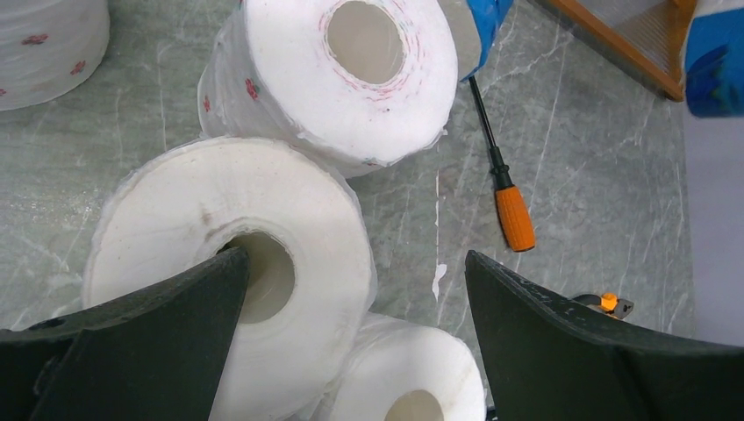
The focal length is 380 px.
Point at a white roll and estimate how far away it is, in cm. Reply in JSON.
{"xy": [236, 192], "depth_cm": 14.6}
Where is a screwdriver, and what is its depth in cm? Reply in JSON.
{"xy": [512, 210], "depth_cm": 36.6}
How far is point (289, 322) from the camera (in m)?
0.15
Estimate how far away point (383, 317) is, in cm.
20.3
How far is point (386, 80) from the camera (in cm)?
17.5
